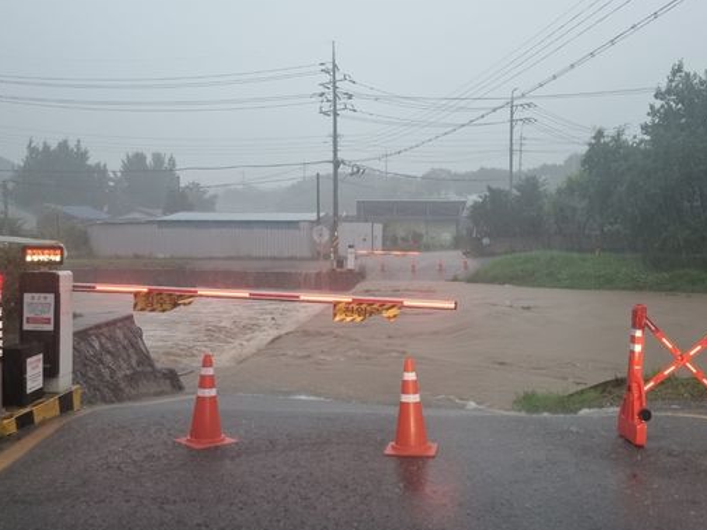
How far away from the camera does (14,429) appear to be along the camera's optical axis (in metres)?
6.27

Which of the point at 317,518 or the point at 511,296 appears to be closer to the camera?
the point at 317,518

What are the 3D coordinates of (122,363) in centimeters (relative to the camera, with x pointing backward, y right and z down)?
(-1015, -307, 131)

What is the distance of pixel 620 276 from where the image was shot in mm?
33466

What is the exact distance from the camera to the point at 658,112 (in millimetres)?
32847

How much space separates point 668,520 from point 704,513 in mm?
276

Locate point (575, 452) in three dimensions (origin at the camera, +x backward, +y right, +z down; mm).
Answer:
(-5778, 1662, 1398)

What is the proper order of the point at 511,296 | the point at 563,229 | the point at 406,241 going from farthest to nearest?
the point at 406,241
the point at 563,229
the point at 511,296

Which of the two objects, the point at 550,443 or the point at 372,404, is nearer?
the point at 550,443

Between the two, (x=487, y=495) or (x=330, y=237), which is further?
(x=330, y=237)

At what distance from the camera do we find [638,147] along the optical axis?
33461 millimetres

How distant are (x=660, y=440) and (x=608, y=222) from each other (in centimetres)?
3172

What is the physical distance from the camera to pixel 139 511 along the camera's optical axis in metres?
4.44

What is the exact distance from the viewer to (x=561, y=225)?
4884cm

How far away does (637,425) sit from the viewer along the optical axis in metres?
5.91

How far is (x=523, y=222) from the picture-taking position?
50.5 metres

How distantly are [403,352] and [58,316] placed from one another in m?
9.68

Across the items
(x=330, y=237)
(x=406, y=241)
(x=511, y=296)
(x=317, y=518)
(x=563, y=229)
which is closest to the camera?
(x=317, y=518)

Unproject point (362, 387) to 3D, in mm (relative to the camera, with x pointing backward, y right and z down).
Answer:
(-11968, 141, 1912)

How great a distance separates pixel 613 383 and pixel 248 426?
5.34 metres

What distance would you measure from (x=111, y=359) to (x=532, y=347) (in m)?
10.3

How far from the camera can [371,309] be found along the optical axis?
29.0ft

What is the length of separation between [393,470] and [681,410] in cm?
401
